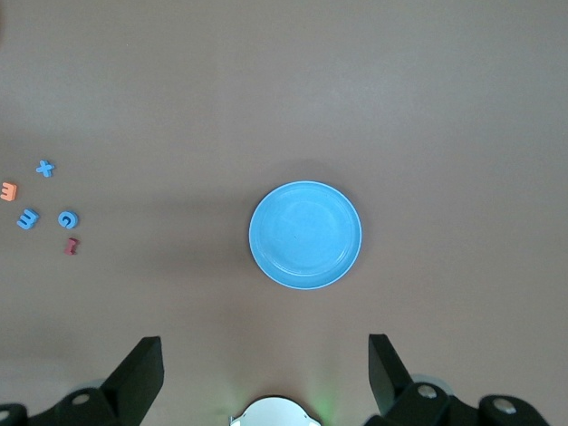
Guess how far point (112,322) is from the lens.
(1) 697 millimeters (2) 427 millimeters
(1) 697 millimeters
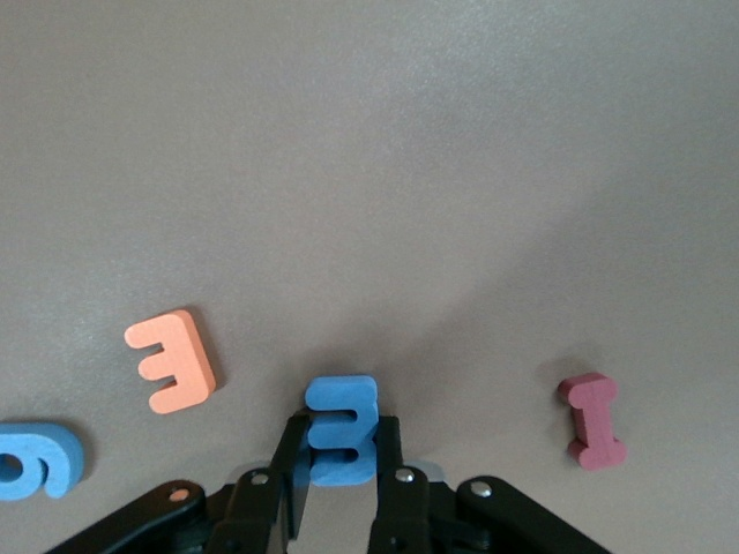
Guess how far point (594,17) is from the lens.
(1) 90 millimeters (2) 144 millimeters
(2) 144 millimeters
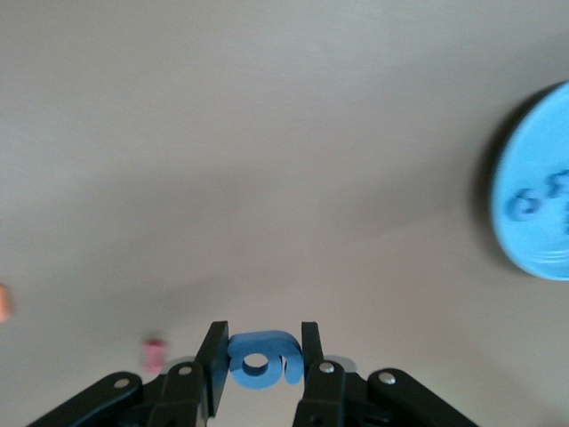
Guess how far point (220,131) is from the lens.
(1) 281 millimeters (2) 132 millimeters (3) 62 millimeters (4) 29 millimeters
(1) 281 millimeters
